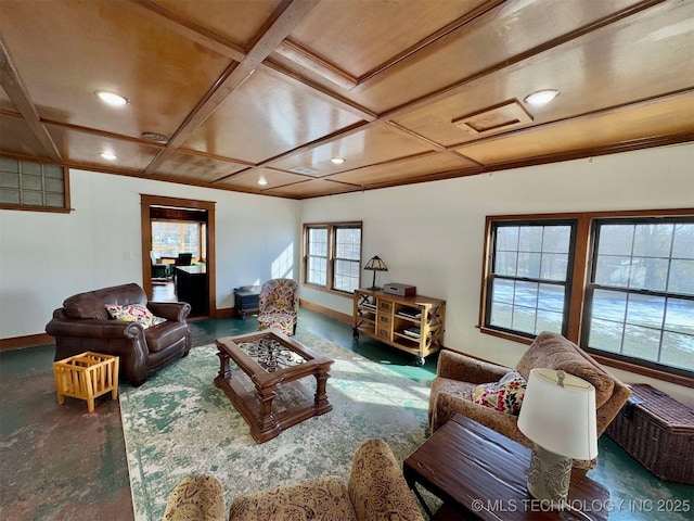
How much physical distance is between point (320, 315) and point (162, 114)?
14.7 ft

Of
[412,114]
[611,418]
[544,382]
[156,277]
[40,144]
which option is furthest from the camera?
[156,277]

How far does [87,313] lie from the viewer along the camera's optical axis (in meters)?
2.97

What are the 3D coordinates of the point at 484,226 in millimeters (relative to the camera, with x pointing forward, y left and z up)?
(3555, -1701, 423)

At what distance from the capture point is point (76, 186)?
407 centimetres

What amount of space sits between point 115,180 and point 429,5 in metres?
5.04

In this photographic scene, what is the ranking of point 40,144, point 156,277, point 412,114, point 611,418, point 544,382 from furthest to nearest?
point 156,277 → point 40,144 → point 412,114 → point 611,418 → point 544,382

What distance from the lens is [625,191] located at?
2590mm

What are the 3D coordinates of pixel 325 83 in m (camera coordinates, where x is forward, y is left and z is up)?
(1.68, 0.12, 1.04)

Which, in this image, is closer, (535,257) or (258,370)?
(258,370)

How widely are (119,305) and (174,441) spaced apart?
2.04 meters

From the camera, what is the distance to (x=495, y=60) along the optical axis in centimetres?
144

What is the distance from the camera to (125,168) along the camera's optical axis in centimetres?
421

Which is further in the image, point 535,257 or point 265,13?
point 535,257

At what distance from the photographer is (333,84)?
169cm

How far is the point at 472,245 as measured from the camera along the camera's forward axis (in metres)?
3.68

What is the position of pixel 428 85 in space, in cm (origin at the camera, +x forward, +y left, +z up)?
(167, -48, 102)

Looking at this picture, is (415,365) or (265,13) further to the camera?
(415,365)

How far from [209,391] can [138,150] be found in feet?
8.98

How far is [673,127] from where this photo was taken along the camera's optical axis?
218 cm

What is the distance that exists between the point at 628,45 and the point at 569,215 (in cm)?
194

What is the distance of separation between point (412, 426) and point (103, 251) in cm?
488

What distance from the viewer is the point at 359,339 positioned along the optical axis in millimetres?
4598
